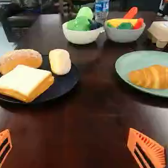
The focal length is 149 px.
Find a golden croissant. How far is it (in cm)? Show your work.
Location: (156, 76)
Edge pixels: (156, 64), (156, 88)
Size in pixels = 88 - 64 = 24 px
Physical size ≈ 6.4 cm
Depth = focal length * physical size / size in pixels = 149 * 6.4 / 24 = 39.7 cm
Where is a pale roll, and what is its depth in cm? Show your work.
Location: (59, 62)
Edge pixels: (49, 62), (71, 62)
Size in pixels = 71 - 49 = 22 px
Physical size ≈ 6.2 cm
Depth = focal length * physical size / size in pixels = 149 * 6.2 / 22 = 42.0 cm
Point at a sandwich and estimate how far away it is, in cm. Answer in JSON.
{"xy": [22, 83], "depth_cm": 35.7}
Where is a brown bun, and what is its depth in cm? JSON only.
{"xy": [19, 61], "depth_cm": 43.5}
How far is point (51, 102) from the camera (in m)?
0.370
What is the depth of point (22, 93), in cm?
33.2
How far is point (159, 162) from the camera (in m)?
0.121
